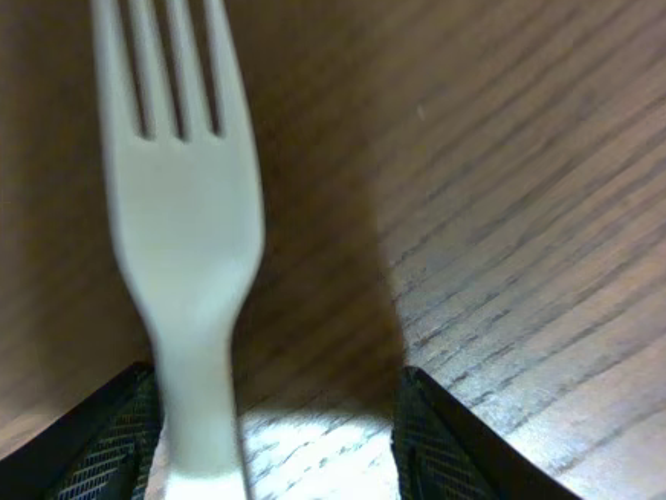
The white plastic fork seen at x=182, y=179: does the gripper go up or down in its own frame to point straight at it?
Up
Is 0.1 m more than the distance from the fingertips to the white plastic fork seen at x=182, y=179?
Yes
